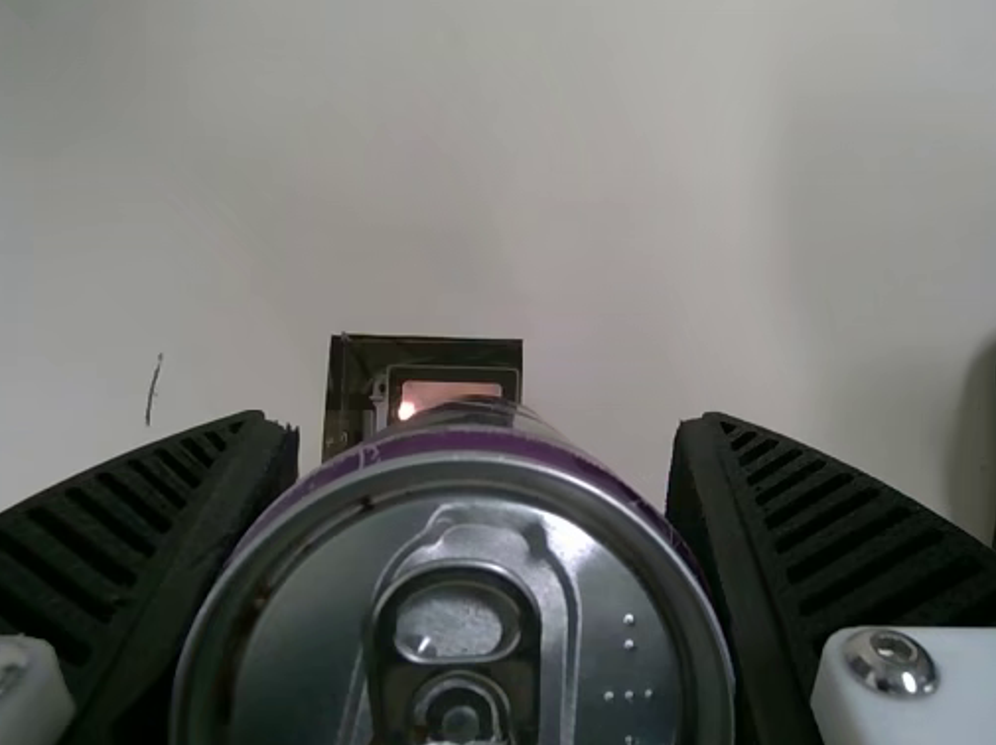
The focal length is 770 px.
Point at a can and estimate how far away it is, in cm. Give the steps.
Position in the image: (456, 645)
Endpoints: (194, 625), (716, 625)
Size in the image = 716 − 194 = 522 px
Actual size ≈ 5.5 cm
Depth = focal length × actual size / size in the image = 770 × 5.5 / 522 = 8.1 cm
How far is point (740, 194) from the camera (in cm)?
23.0
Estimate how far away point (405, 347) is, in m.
0.233
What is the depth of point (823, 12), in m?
0.231
